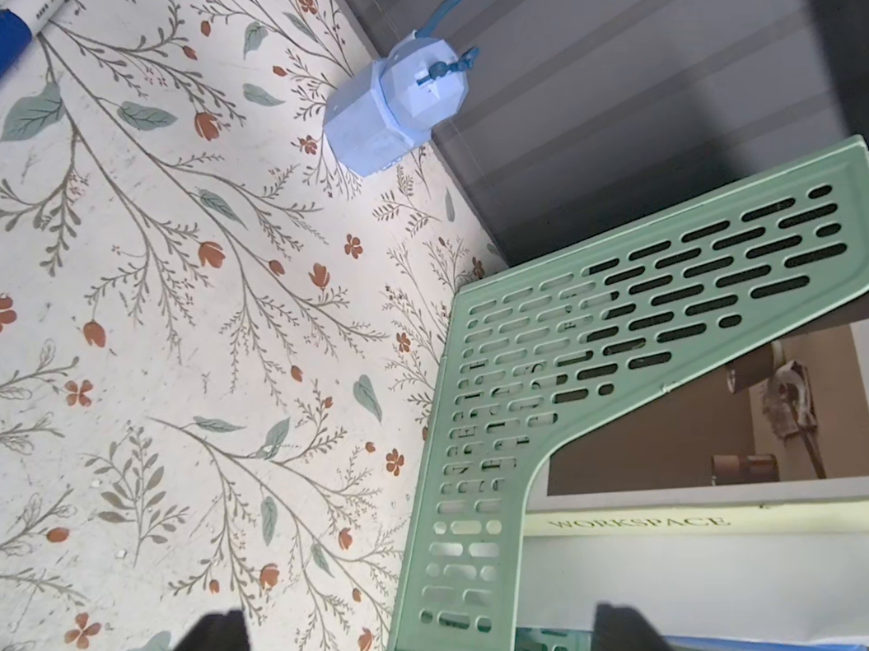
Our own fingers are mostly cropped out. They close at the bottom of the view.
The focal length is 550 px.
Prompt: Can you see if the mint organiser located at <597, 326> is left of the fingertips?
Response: Nope

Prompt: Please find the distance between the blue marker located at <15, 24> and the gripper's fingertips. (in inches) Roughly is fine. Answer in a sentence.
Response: From the end effector fingertips to the blue marker located at <15, 24> it is 11in.

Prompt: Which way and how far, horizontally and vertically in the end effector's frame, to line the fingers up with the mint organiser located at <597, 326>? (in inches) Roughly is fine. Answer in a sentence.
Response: To center the mint organiser located at <597, 326> on the tool axis, the gripper moves 5in right and 3in down.

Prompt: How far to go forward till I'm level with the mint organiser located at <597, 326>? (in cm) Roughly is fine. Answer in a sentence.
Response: The mint organiser located at <597, 326> lies ahead of the gripper tips, along the gripper axis, by 24cm.

